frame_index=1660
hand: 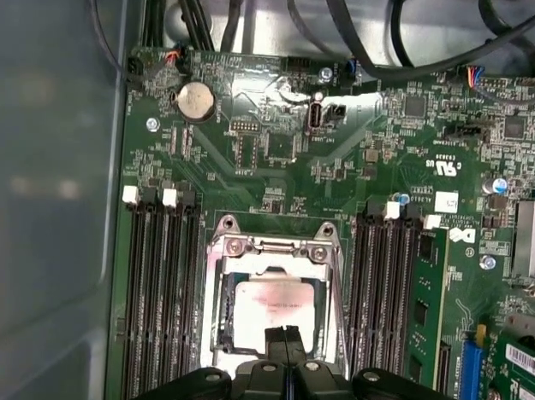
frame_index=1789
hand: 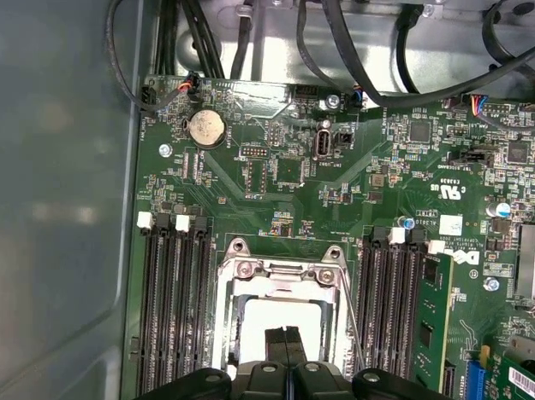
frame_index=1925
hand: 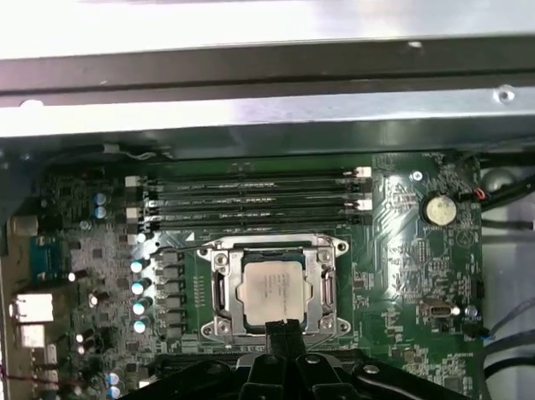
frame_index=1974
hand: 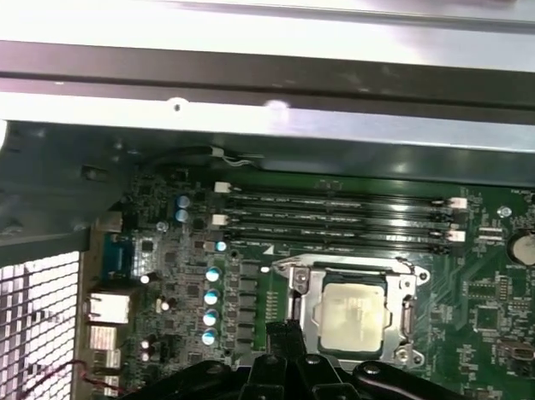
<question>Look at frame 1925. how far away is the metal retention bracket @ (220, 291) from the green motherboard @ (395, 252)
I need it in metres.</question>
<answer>About 0.122 meters, straight-line.</answer>
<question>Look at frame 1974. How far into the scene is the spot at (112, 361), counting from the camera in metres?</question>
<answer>0.209 meters or so.</answer>
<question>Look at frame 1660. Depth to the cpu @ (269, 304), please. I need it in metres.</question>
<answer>Close to 0.182 meters.</answer>
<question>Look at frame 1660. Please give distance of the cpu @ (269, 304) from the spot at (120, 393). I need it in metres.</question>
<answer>0.099 meters</answer>
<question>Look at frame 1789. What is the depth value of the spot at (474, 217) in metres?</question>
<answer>That's 0.197 meters.</answer>
